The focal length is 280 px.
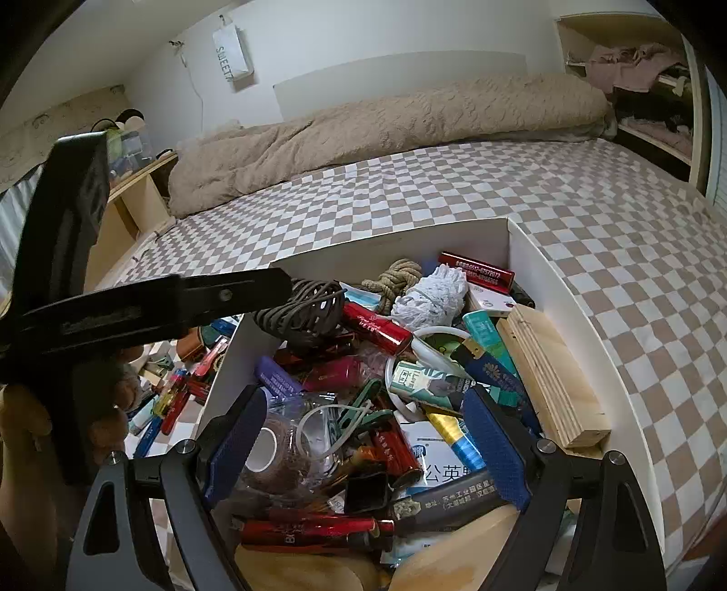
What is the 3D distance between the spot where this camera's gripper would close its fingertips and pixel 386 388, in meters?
0.07

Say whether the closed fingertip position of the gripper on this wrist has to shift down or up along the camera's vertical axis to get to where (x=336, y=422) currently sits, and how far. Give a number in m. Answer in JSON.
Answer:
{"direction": "down", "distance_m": 0.033}

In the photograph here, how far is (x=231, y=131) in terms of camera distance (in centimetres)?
93.9

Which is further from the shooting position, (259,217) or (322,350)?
(259,217)

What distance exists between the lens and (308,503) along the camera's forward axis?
13.8 cm

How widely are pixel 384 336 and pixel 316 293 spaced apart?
2.68 inches

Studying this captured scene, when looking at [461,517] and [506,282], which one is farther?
[506,282]

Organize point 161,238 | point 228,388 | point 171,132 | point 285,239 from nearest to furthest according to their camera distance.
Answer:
point 228,388, point 285,239, point 161,238, point 171,132

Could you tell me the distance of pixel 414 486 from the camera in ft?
0.45

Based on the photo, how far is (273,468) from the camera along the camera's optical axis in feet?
0.43

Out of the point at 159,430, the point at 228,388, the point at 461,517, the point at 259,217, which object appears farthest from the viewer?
the point at 259,217

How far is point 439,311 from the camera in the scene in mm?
223

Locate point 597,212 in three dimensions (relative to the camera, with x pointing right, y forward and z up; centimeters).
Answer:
(45.2, 38.4, 19.6)

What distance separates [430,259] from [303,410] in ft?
0.64

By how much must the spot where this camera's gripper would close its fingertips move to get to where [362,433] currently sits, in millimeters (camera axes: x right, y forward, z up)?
(-4, 39, -40)

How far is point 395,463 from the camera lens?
5.75 inches

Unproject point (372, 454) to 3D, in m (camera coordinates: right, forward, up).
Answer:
(0.004, 0.157, -0.087)

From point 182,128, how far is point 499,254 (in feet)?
5.16

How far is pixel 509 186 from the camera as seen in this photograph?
522 mm

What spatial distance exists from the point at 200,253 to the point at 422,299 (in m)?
0.71

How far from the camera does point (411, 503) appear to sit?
122 mm

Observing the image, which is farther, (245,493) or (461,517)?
(245,493)

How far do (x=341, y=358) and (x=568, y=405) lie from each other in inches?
6.30

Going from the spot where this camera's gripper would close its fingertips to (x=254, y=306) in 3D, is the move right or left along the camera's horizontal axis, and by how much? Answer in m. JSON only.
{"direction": "left", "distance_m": 0.051}

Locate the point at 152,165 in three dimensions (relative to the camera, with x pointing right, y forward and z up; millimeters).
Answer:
(-959, 856, 665)

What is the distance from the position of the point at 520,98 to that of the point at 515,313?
0.97 metres

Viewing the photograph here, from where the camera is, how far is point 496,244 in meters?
0.27
